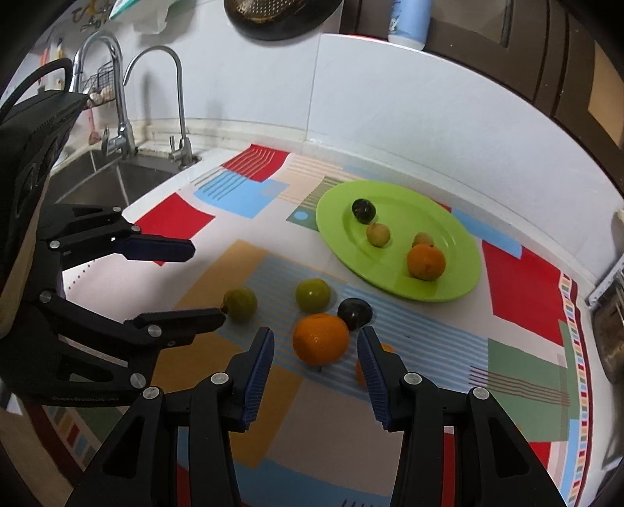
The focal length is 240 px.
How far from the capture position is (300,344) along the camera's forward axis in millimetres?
155

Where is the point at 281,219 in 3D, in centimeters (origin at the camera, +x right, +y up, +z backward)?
(-4.1, 5.9, -28.3)

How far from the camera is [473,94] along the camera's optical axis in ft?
0.71

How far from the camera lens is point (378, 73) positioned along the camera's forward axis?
0.26m

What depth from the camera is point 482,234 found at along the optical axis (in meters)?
0.32

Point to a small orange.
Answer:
[360,372]

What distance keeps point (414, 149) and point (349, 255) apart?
0.23 metres

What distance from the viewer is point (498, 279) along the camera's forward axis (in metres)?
0.27

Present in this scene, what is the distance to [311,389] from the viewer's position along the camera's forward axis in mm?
157

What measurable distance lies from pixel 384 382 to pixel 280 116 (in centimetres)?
43.6

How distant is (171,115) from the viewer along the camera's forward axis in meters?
0.43

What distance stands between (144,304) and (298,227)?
0.612 feet

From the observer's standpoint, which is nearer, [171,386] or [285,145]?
[171,386]

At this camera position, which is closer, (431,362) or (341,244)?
(431,362)

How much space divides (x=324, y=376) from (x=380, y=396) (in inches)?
3.92

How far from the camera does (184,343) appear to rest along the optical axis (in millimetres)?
110

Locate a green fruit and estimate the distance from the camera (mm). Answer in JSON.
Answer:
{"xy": [241, 303], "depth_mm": 174}

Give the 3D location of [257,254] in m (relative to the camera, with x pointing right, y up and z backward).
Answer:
(-0.059, 0.014, -0.240)

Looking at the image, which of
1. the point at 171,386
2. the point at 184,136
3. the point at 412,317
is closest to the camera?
the point at 171,386
